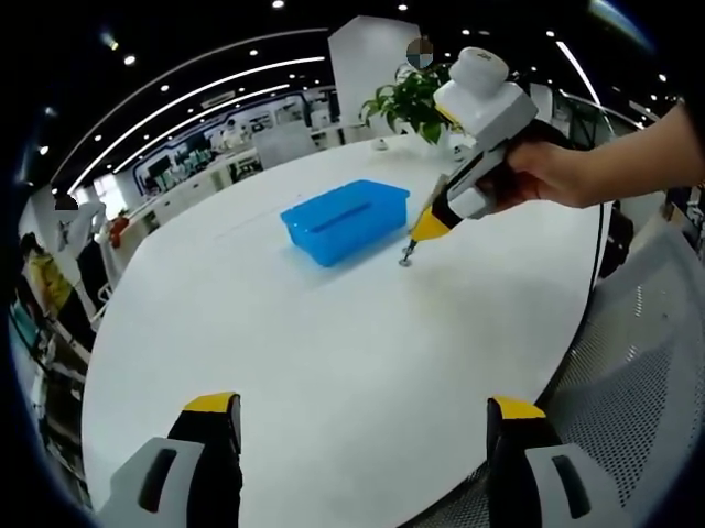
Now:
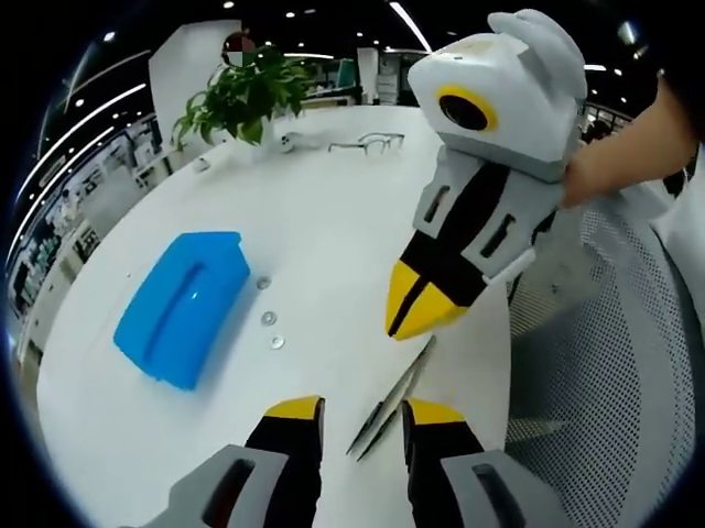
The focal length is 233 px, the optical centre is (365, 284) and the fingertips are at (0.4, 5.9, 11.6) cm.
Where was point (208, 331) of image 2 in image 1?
[360, 240]
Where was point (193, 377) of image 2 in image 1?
[332, 261]
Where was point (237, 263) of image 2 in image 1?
[399, 212]
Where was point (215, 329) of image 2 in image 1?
[365, 242]
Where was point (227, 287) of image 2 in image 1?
[386, 221]
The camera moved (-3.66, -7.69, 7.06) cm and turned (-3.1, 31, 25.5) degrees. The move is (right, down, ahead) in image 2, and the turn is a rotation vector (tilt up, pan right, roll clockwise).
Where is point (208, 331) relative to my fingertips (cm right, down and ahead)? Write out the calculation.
Match in image 1: (360, 240)
Lens distortion: too large to triangulate
Depth ≈ 18.4 cm
Right of the camera ≈ -15.0 cm
Down from the camera ≈ 4.5 cm
From the fingertips = (right, down, depth) - fingertips = (-15.0, 4.5, 18.4) - (0.4, 5.9, 11.6) = (-15.4, -1.4, 6.8) cm
Is that point where the fingertips would close? no
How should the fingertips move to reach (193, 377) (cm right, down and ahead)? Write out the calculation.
Match in image 1: (332, 261)
Lens distortion: too large to triangulate
Depth ≈ 15.9 cm
Right of the camera ≈ -15.9 cm
Down from the camera ≈ 8.6 cm
From the fingertips = (right, down, depth) - fingertips = (-15.9, 8.6, 15.9) - (0.4, 5.9, 11.6) = (-16.3, 2.7, 4.3) cm
Is that point where the fingertips would close? no
